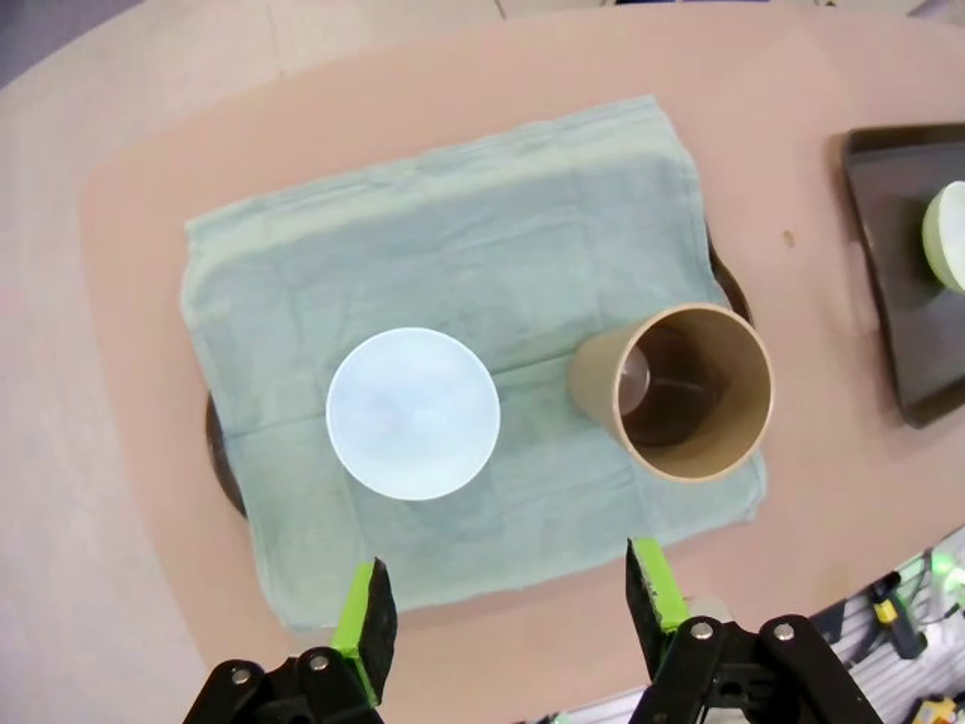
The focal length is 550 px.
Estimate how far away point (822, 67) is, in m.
0.439
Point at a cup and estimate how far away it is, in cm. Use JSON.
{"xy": [652, 383], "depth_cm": 40.4}
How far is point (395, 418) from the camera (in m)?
0.372
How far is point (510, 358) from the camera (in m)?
0.397
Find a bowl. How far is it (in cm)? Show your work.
Position in the image: (413, 400)
Opposite edges: (326, 414), (499, 414)
Size in pixels = 499 - 326 = 173 px
True size ≈ 11.8 cm
Depth = focal length × true size / size in pixels = 550 × 11.8 / 173 = 37.5 cm
